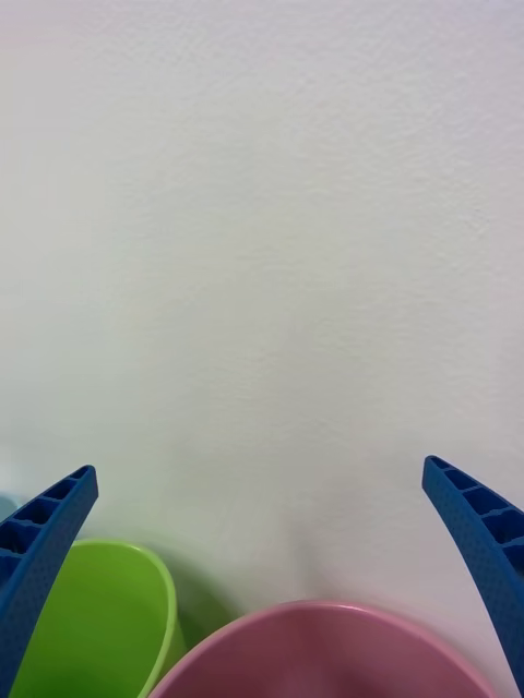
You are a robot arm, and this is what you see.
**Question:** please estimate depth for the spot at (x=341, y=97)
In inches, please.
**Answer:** About 6.3 inches.

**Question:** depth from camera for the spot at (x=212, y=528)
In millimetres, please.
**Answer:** About 271 millimetres.

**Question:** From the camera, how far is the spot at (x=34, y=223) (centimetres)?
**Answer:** About 26.4 centimetres.

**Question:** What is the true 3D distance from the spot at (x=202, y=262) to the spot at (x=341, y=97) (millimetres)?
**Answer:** About 94 millimetres.

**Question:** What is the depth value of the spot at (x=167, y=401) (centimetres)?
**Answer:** About 25.4 centimetres.

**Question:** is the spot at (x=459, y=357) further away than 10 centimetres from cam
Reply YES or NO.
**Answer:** YES.

